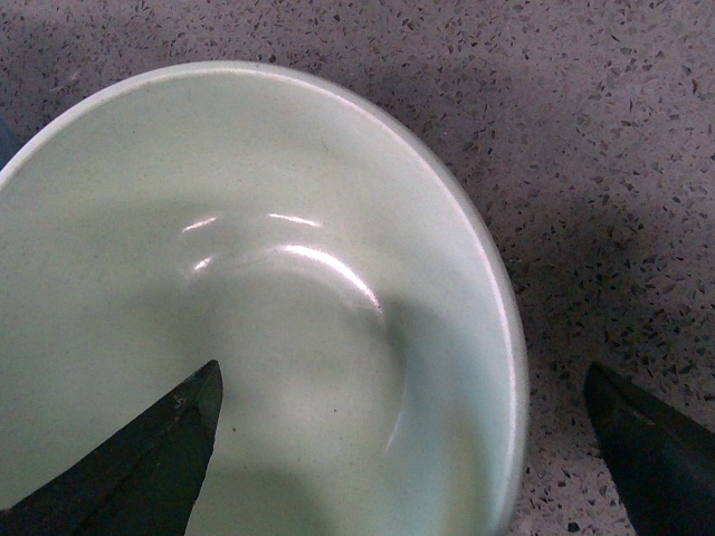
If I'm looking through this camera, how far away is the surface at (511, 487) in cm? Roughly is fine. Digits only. 7
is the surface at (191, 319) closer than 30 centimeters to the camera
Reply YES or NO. YES
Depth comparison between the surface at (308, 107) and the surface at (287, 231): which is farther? surface at (287, 231)
